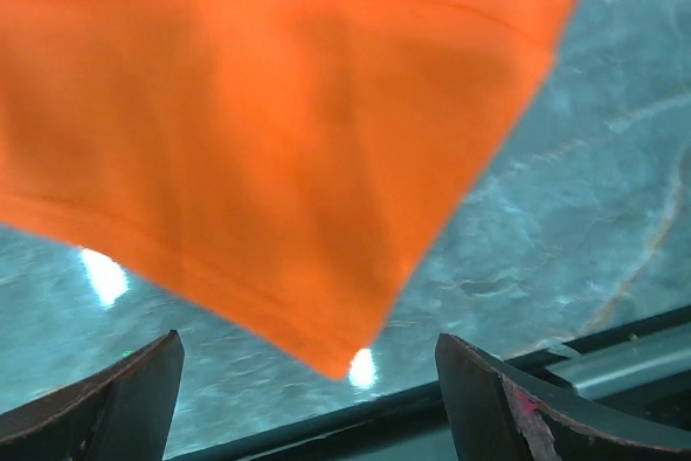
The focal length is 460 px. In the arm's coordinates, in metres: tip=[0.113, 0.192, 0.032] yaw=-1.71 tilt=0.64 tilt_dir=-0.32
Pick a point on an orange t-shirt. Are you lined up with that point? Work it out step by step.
Orange t-shirt: at (268, 157)
Going straight down, the gripper lands at: (300, 322)
Error right in the picture: about -0.010 m
Error up in the picture: about 0.060 m
Picture right, in the arm's axes = (cos(yaw), sin(yaw)) = (cos(-1.71), sin(-1.71)) = (-0.139, -0.990)
Picture up, in the arm's axes = (-sin(yaw), cos(yaw)) = (0.990, -0.139)
Move = error right * picture right + error up * picture up = -0.010 * (-0.139, -0.990) + 0.060 * (0.990, -0.139) = (0.061, 0.002) m
New position = tip + move = (0.113, 0.192) + (0.061, 0.002) = (0.174, 0.194) m
Distance to move = sqrt(0.061^2 + 0.002^2) = 0.061 m
Lined up (within 0.02 m)? 0.061 >= 0.02, so no
